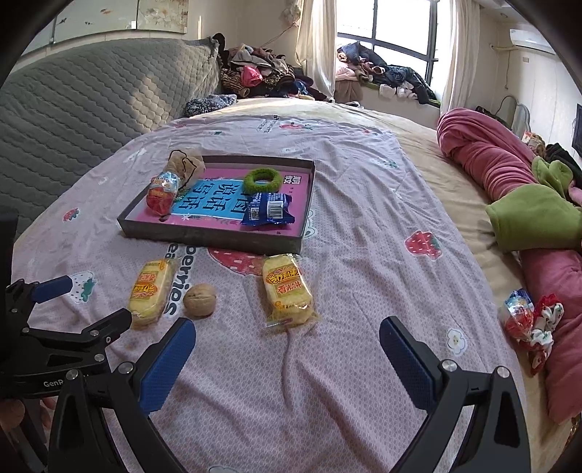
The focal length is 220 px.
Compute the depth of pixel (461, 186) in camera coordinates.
48.3cm
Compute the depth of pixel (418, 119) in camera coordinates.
204.1cm
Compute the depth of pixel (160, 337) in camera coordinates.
18.4cm
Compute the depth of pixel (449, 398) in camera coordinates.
4.7cm
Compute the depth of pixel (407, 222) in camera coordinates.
32.9cm
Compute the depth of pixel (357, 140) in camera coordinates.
59.6cm
